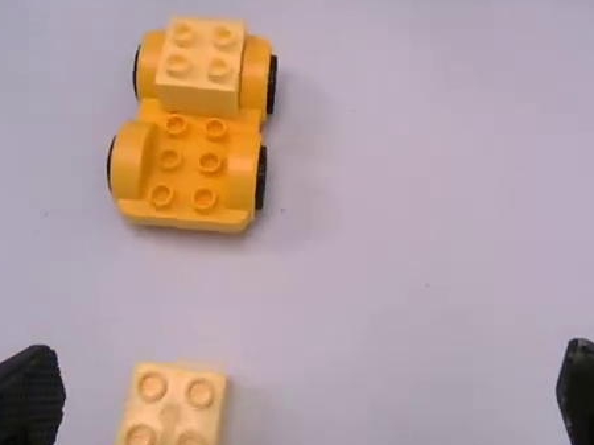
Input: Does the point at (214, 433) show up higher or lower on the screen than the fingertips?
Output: The point at (214, 433) is lower in the photo.
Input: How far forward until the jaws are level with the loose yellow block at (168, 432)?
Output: 0.043 meters forward.
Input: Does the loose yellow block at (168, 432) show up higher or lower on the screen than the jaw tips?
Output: The loose yellow block at (168, 432) is lower in the picture.
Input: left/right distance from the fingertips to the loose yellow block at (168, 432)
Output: My estimate is 0.045 meters to the left.
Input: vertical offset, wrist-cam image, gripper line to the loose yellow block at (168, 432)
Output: I'd say 0.071 meters down.
